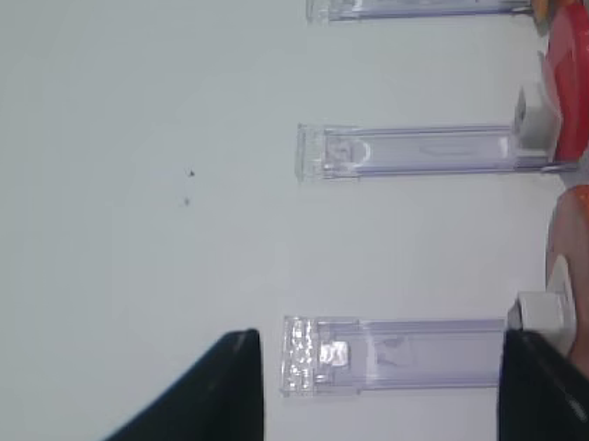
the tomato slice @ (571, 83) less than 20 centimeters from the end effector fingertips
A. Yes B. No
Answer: B. No
